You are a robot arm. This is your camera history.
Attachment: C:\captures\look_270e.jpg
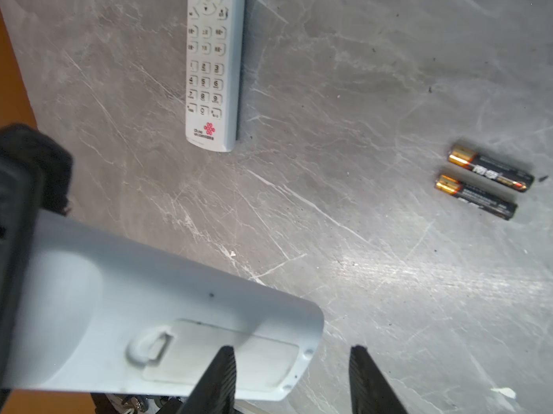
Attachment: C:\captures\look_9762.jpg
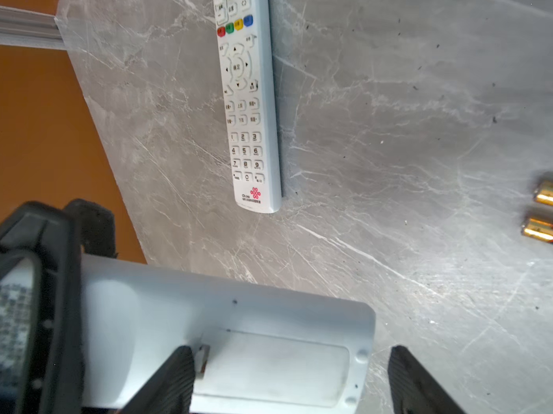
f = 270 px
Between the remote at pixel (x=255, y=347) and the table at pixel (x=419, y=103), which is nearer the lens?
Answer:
The remote
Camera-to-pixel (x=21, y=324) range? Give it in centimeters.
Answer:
9.0 cm
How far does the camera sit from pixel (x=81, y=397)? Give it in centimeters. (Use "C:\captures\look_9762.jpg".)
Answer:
9.1 cm
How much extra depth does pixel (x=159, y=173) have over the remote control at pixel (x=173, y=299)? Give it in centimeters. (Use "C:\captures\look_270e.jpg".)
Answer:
23.6 cm
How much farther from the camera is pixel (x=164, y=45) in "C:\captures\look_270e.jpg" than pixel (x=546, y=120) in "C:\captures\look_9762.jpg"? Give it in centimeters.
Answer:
15.8 cm
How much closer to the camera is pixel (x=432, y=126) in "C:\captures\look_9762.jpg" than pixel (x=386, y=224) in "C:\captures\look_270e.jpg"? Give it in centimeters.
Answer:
4.4 cm
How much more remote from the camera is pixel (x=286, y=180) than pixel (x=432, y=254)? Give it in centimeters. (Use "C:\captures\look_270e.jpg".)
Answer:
5.3 cm
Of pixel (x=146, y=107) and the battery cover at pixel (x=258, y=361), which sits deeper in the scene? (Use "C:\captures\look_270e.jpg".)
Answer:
Pixel (x=146, y=107)
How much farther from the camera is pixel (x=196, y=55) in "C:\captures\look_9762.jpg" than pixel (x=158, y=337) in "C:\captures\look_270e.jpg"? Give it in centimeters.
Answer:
18.1 cm
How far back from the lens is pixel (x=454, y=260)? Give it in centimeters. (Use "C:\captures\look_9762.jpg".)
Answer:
15.7 cm
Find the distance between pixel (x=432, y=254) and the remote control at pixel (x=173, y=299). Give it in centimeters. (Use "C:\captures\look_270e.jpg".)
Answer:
16.8 cm
